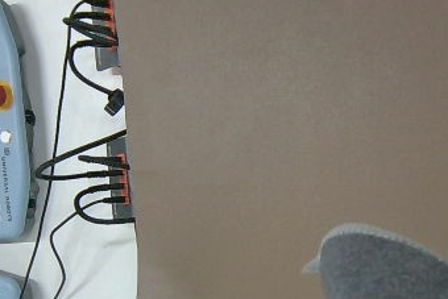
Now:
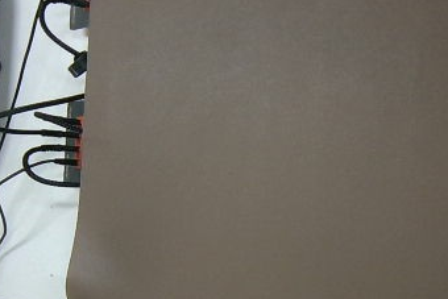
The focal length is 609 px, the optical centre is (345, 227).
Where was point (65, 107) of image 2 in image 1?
[104, 147]
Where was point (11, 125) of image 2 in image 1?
[56, 173]
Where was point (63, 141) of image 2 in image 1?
[108, 180]
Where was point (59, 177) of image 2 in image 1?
[110, 215]
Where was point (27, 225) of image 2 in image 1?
[83, 269]
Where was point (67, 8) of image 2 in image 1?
[92, 51]
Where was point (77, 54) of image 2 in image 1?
[110, 93]
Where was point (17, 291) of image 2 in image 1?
out of view
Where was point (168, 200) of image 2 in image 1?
[224, 220]
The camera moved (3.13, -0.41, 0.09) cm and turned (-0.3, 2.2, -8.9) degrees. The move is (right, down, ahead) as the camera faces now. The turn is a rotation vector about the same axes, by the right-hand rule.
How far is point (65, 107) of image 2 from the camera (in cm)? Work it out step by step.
Same point in image 1: (104, 147)
Lens distortion: small
With the camera's turn undone = (104, 147) rotated by (0.3, -2.2, 8.9) degrees = (92, 104)
Parallax in x = 92 - 65 = 27 px
Pixels from centre = 92 - 345 = -253 px
Depth = (focal length * move right - pixels from centre * move ahead) / parallax = (609 * 3.13 - (-253) * 0.09) / 27 = (1906.17 - (-22.77)) / 27 = 1928.94 / 27 = 71.4 cm
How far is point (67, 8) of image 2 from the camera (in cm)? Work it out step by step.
Same point in image 1: (92, 51)
Lens distortion: small
With the camera's turn undone = (92, 51) rotated by (0.3, -2.2, 8.9) degrees = (95, 5)
Parallax in x = 95 - 67 = 28 px
Pixels from centre = 95 - 345 = -250 px
Depth = (focal length * move right - pixels from centre * move ahead) / parallax = (609 * 3.13 - (-250) * 0.09) / 28 = (1906.17 - (-22.5)) / 28 = 1928.67 / 28 = 68.9 cm
